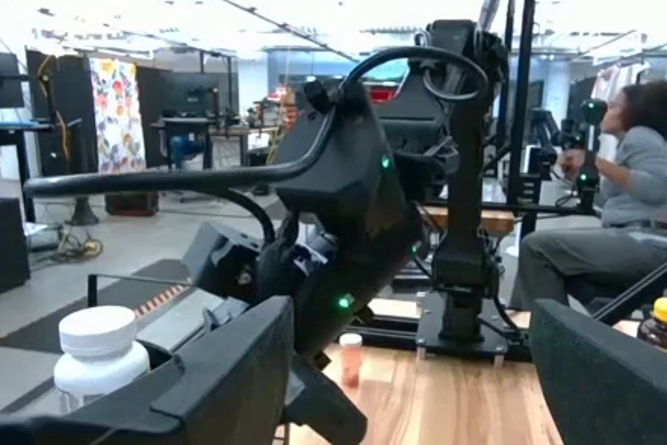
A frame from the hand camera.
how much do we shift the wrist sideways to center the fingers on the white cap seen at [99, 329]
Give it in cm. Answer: It comes to 21.3cm left.
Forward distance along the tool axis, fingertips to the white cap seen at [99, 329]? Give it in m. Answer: Estimated 0.212m.
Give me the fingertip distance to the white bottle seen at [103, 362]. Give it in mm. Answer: The gap is 327mm.
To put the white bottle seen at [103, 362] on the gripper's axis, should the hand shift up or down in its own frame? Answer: It's down in the gripper's frame.
